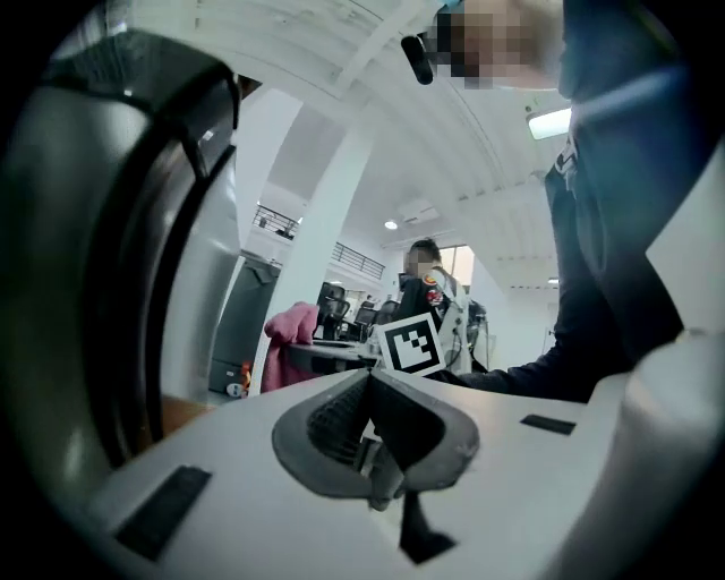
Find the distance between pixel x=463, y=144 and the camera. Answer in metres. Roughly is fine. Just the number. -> 1.26
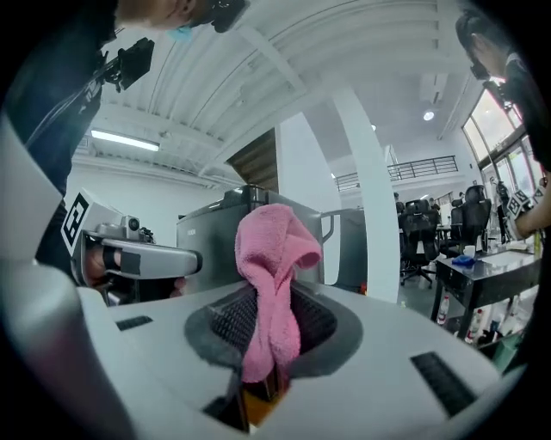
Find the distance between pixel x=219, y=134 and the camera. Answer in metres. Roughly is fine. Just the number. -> 2.00
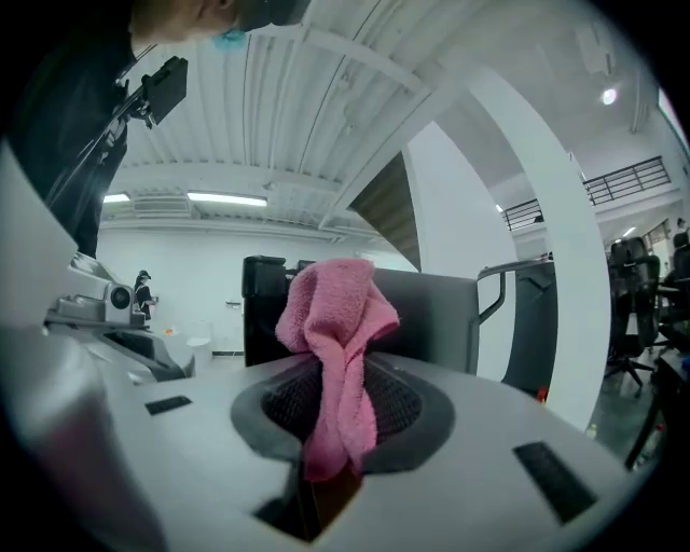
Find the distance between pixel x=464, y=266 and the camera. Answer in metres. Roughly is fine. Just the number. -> 1.40
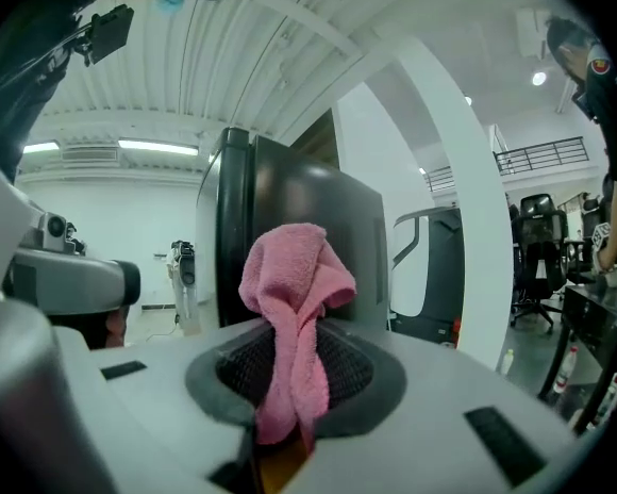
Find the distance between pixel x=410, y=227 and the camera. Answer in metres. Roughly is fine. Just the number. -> 1.18
